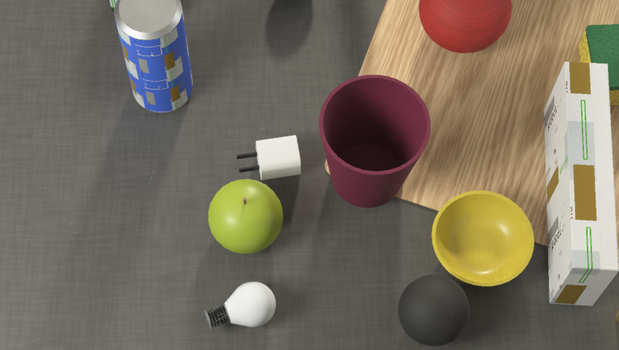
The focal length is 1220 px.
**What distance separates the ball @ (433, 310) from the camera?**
Approx. 939 millimetres

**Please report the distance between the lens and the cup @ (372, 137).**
Approx. 1041 millimetres

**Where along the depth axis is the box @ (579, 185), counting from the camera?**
Approx. 947 millimetres

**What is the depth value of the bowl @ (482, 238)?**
Approx. 1017 millimetres

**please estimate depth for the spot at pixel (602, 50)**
Approx. 1056 millimetres

